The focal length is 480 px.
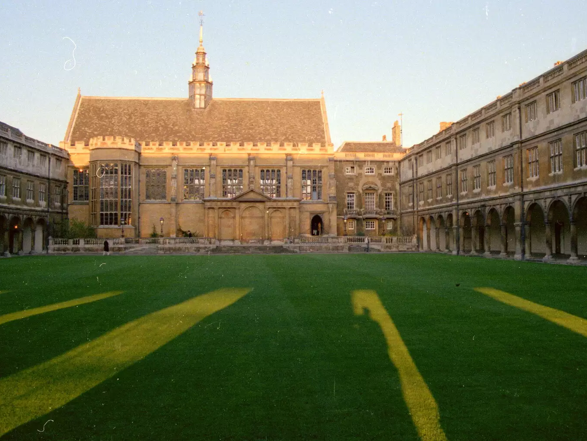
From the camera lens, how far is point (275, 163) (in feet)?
167

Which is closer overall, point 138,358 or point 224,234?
point 138,358

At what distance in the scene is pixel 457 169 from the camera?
3763 centimetres

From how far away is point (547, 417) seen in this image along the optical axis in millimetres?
4145

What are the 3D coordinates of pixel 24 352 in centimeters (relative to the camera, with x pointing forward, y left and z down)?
(654, 365, 178)

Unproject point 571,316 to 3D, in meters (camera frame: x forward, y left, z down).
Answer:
(8.61, -5.08, 1.76)

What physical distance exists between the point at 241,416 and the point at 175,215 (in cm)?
4629

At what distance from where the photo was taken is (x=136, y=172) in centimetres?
4867

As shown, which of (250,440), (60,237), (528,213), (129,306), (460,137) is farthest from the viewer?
(60,237)

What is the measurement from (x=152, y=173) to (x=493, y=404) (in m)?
48.8

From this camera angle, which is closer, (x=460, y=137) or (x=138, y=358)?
(x=138, y=358)

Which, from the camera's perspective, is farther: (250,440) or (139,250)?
(139,250)

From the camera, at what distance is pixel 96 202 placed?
152ft

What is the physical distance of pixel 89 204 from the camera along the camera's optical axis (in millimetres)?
47096

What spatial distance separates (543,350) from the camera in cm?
632

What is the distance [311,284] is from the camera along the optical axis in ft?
46.4

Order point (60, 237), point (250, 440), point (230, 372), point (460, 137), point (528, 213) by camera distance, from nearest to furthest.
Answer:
point (250, 440) → point (230, 372) → point (528, 213) → point (460, 137) → point (60, 237)

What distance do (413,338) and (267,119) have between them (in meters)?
50.8

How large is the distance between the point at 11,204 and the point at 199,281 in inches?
1160

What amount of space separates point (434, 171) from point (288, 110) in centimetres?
2177

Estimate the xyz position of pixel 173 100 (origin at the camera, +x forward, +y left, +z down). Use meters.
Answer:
(56.16, 14.03, -14.05)

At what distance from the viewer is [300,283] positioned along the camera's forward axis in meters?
14.4

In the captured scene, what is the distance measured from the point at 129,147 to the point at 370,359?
1786 inches
